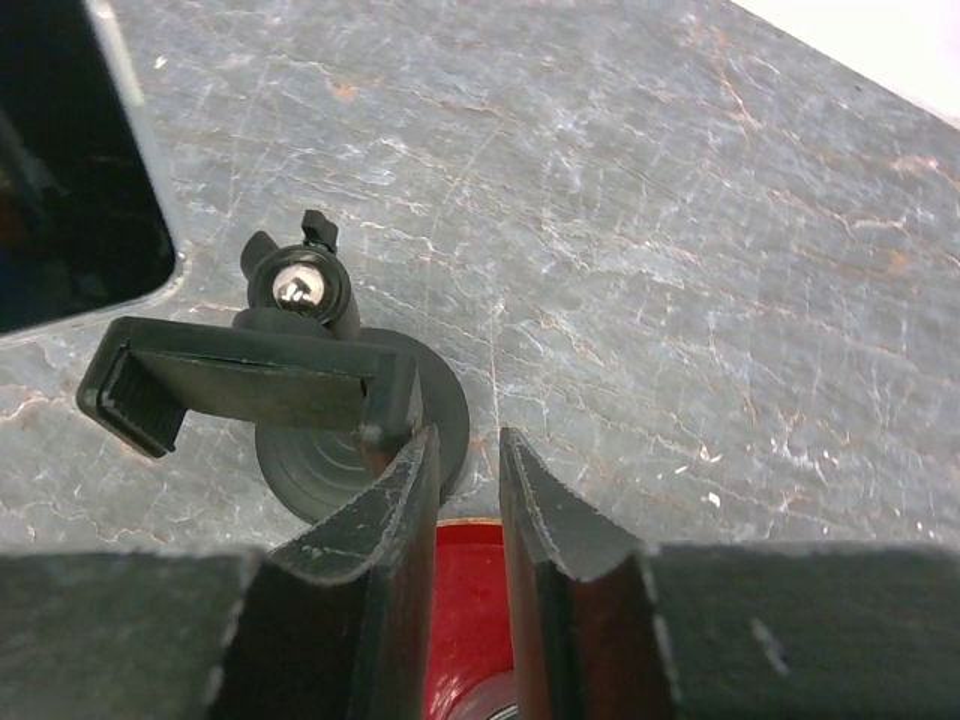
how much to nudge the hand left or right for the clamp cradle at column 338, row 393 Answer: 30 mm to the left
